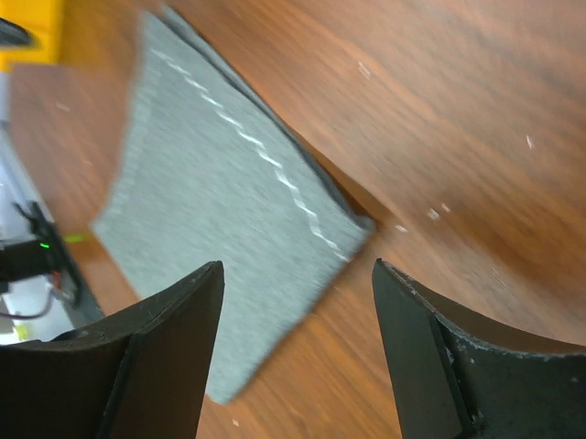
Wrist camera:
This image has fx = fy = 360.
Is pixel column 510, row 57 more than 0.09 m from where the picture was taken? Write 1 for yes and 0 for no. 1
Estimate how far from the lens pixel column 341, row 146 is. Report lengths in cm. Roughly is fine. The camera is 21 cm from pixel column 341, row 146.
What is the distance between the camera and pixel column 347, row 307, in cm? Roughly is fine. It's 23 cm away.
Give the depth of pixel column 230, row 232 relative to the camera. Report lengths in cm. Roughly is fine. I'd estimate 28 cm.
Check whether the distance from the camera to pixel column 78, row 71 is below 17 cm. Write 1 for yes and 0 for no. 0
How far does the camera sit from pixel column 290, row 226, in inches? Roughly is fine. Approximately 9 in.
